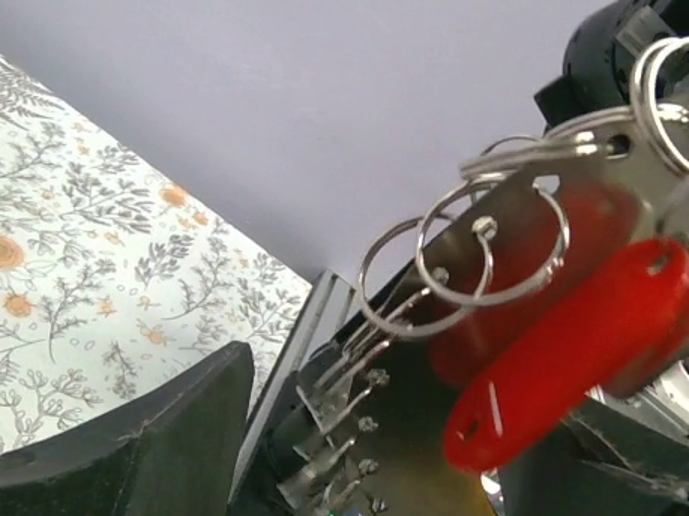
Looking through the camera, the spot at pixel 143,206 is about 62.9 centimeters away.
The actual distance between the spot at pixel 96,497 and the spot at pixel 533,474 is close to 7.5 centimeters.
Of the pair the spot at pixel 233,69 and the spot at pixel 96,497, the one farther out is the spot at pixel 233,69.
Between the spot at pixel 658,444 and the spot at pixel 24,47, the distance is 79.4 centimeters.
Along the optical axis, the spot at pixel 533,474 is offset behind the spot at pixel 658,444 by 2.5 centimeters.
